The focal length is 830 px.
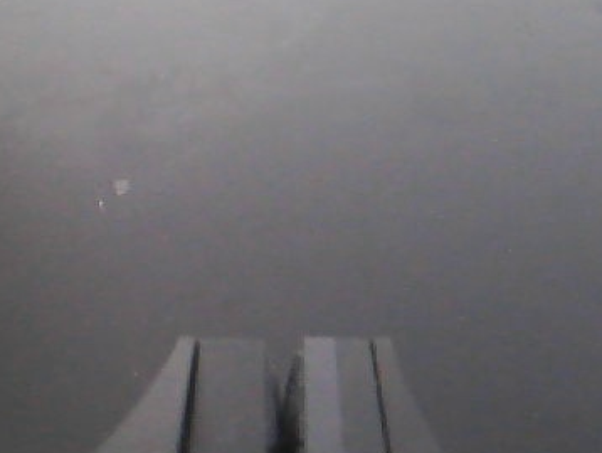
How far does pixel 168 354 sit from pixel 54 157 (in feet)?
0.58

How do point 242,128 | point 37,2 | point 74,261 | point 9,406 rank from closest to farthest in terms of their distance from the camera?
point 9,406, point 74,261, point 242,128, point 37,2

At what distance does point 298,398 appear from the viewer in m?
0.10

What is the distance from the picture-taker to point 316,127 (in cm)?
45.5

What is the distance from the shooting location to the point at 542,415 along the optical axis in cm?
28.0

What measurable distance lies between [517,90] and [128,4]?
319mm

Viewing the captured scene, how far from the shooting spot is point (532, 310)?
322 mm

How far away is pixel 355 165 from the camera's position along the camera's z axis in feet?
1.37

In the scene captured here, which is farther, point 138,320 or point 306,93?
point 306,93

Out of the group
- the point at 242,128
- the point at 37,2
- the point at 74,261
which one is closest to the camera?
the point at 74,261

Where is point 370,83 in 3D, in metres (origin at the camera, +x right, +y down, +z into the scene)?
(0.042, -0.086, 0.494)

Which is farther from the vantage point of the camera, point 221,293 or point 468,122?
point 468,122

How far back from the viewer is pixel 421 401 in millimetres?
288

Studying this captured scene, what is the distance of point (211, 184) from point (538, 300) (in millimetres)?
171

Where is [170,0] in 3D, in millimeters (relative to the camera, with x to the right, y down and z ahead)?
(-101, -175, 636)

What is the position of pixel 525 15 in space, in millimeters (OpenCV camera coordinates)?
(152, -143, 560)

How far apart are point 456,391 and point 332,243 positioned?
0.10m

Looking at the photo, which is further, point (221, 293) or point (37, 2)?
point (37, 2)

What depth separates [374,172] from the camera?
0.41 meters

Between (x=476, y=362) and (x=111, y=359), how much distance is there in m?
0.14

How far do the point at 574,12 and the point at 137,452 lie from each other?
1.749ft

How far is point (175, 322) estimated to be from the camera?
0.33 m

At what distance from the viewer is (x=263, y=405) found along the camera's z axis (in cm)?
10.4
